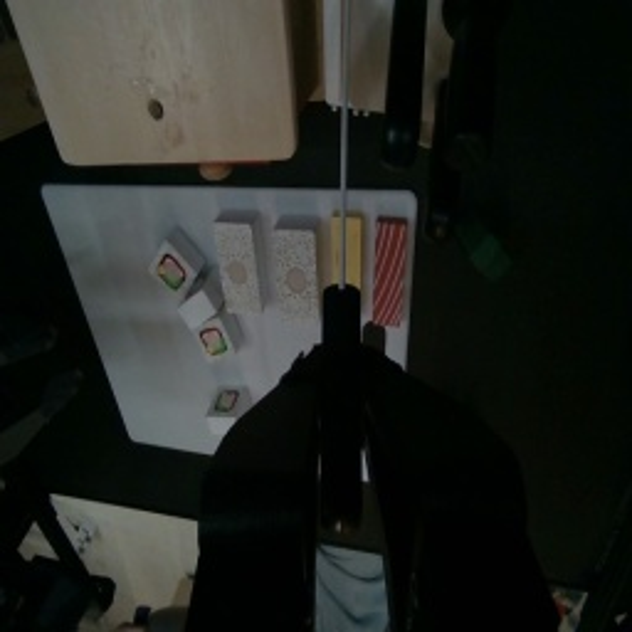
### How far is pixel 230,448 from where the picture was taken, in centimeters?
8.0 cm

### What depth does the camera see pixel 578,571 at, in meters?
0.449 m

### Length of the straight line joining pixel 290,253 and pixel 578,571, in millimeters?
440 mm

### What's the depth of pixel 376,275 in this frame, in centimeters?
32.8 cm

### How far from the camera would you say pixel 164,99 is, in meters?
0.202 m

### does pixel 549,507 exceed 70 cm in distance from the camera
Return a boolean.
false

